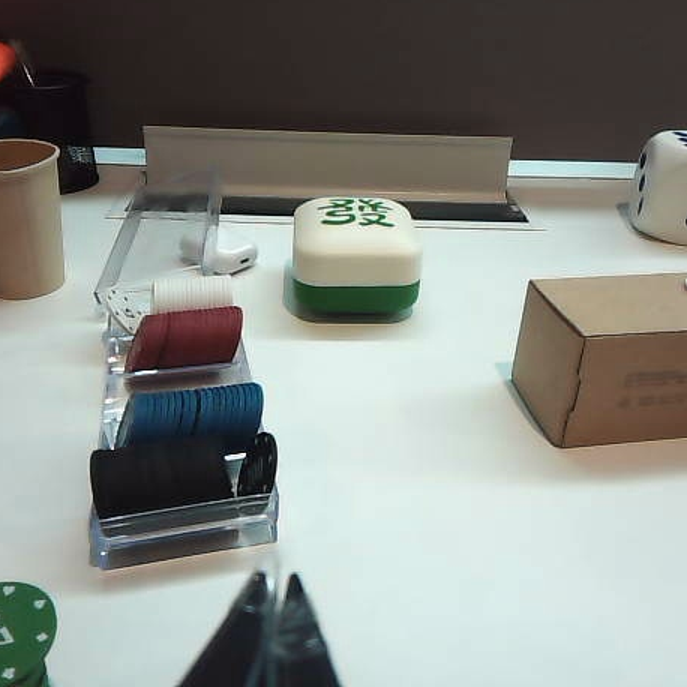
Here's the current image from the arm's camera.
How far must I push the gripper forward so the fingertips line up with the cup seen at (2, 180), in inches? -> Approx. 13.6 in.
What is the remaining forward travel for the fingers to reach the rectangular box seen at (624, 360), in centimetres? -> Approx. 21.9 cm.
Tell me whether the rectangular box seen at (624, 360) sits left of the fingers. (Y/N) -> N.
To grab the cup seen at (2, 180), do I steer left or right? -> Left.
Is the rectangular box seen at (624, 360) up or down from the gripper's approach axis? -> Down.
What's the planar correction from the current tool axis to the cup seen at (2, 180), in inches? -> 7.9 in to the left and 1.8 in down.
